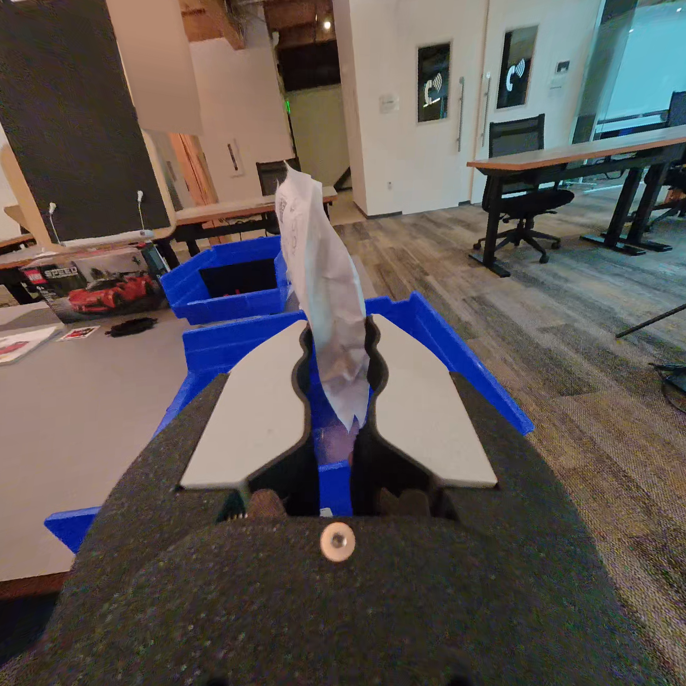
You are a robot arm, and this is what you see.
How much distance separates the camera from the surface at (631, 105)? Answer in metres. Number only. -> 3.710
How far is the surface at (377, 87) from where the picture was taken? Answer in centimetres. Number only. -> 383.2
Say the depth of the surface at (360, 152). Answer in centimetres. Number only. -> 430.7
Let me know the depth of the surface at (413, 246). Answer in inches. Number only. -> 125.4
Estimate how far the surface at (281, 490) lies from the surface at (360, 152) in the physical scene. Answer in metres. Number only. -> 5.132
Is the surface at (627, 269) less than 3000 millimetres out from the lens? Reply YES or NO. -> YES.
